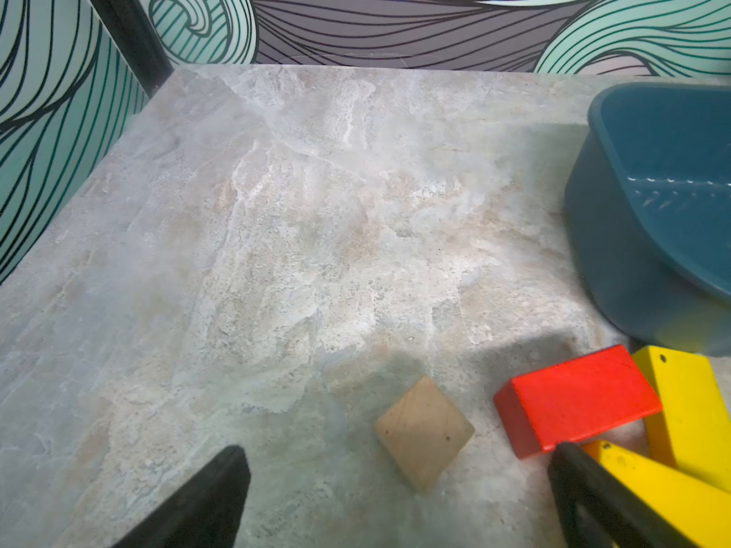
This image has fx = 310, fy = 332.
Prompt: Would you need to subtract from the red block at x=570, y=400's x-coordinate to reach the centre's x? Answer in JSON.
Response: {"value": "yes"}

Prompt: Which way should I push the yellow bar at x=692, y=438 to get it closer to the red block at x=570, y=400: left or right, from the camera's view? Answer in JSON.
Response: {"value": "left"}

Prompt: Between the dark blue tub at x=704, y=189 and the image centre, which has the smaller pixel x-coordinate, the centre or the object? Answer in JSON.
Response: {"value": "the centre"}

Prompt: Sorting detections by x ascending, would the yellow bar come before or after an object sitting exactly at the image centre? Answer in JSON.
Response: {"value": "after"}

